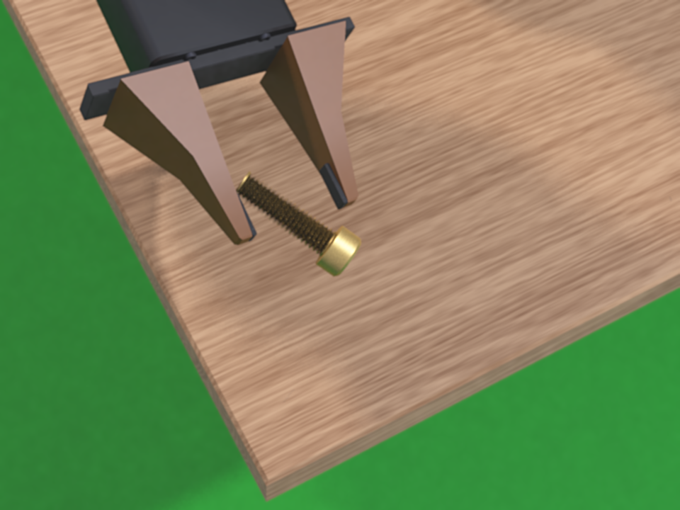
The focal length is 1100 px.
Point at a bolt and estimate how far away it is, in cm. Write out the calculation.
Pixel: (303, 226)
Edges: (241, 183), (350, 260)
Span in the image = √((350 − 241)² + (260 − 183)²) = 133 px
Actual span ≈ 5.2 cm
Distance = focal length × actual span / span in the image = 1100 × 5.2 / 133 = 43.0 cm
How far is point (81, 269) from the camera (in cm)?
148.1
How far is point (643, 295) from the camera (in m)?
0.58
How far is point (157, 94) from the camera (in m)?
0.41
